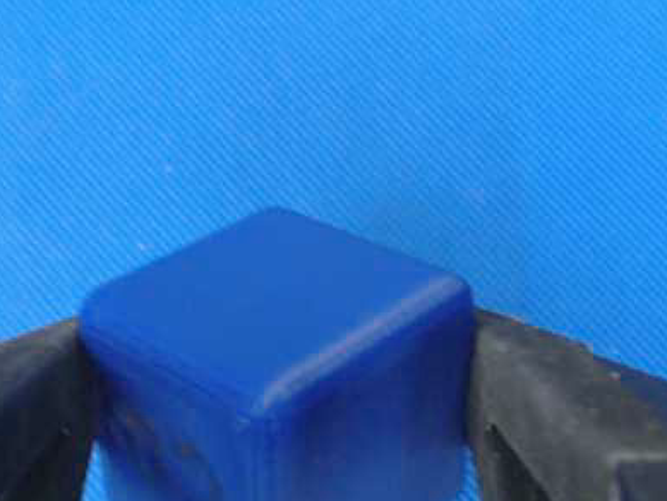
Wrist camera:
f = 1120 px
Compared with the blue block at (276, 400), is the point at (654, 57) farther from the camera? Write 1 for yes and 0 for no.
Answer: 1
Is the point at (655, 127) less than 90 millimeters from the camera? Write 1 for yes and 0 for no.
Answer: 0
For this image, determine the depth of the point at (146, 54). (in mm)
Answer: About 210 millimeters.
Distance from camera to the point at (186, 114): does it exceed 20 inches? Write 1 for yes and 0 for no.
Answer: 0
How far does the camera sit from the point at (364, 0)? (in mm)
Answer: About 214 millimeters.
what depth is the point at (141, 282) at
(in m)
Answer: About 0.146 meters.
